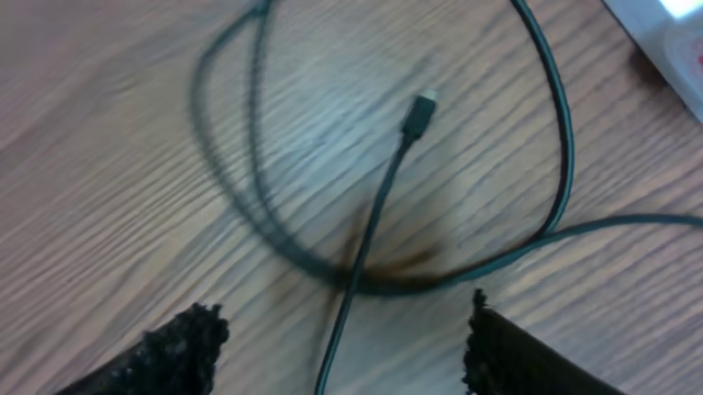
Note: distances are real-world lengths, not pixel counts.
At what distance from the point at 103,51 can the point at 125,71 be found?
0.057ft

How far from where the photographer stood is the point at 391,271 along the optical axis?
18.9 cm

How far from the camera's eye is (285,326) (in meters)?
0.191

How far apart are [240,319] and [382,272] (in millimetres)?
81

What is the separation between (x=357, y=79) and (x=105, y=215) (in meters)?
0.157

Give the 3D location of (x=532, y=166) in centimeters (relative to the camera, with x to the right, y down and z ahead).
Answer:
(9.6, -1.6, 18.5)

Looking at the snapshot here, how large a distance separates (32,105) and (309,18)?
16.2 centimetres

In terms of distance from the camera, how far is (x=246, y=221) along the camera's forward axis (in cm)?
19.2

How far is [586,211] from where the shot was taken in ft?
0.604

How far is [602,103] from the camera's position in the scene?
0.601 ft

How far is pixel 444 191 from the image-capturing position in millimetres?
187

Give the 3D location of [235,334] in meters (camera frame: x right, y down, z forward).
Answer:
(-0.061, 0.075, 0.192)

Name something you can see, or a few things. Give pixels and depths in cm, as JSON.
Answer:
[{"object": "socket", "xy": [672, 32], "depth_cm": 15.5}]

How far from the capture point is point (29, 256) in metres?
0.197

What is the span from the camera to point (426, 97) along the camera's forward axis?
18.7cm
